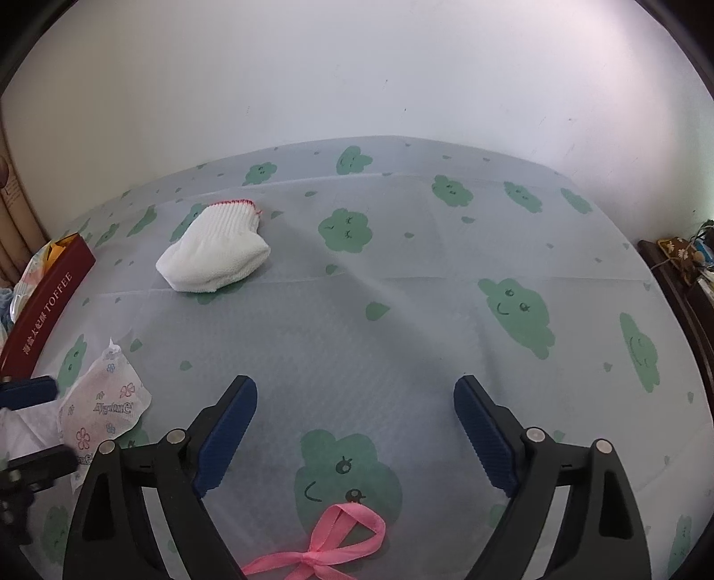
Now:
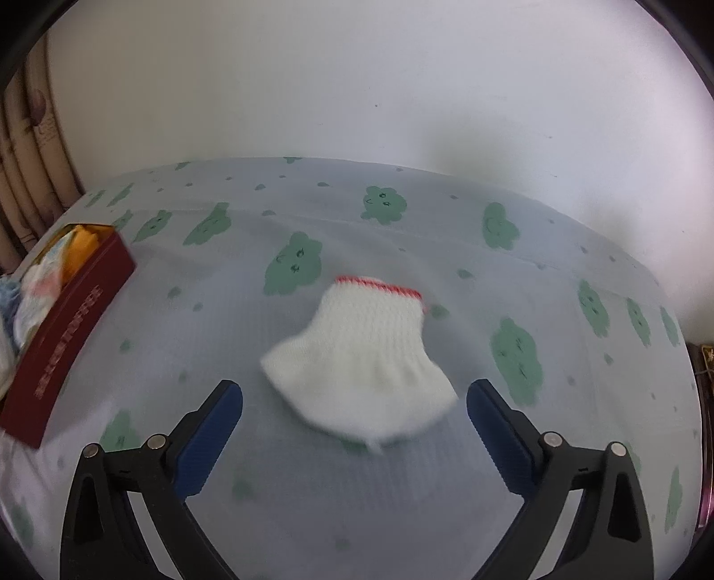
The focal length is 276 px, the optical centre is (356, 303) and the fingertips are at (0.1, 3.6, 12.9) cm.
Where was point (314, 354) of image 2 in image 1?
[178, 247]
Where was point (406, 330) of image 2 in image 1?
[233, 220]
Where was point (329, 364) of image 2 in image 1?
[183, 249]
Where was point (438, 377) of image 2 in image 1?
[251, 237]
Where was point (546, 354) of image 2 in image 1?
[378, 222]
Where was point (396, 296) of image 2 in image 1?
[228, 205]
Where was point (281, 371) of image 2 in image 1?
[163, 266]
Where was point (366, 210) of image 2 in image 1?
[246, 180]
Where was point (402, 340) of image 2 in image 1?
[228, 225]
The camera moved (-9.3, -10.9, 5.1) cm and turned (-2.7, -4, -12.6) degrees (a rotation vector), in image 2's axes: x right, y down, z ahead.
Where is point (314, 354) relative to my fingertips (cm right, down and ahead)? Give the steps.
Same point in image 1: (178, 247)
Lens distortion: too large to triangulate
Estimated depth ~ 13.9 cm
Right of the camera = (x - centre x) * depth / focal length = (314 - 356) * 13.9 / 276 = -2.1 cm
Down from the camera = (y - centre y) * depth / focal length = (354 - 303) * 13.9 / 276 = 2.6 cm
Offset = (right, down, depth) - fingertips = (-2.1, 2.6, 13.9) - (0.1, 3.6, 12.9) = (-2.2, -1.0, 1.0) cm
Between the fingers? maybe
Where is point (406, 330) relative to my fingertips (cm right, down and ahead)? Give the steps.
Same point in image 1: (233, 220)
Lens distortion: too large to triangulate
Estimated depth ~ 15.0 cm
Right of the camera = (x - centre x) * depth / focal length = (406 - 356) * 15.0 / 276 = 2.7 cm
Down from the camera = (y - centre y) * depth / focal length = (330 - 303) * 15.0 / 276 = 1.5 cm
Offset = (right, down, depth) - fingertips = (2.7, 1.5, 15.0) - (0.1, 3.6, 12.9) = (2.6, -2.1, 2.1) cm
Between the fingers? no
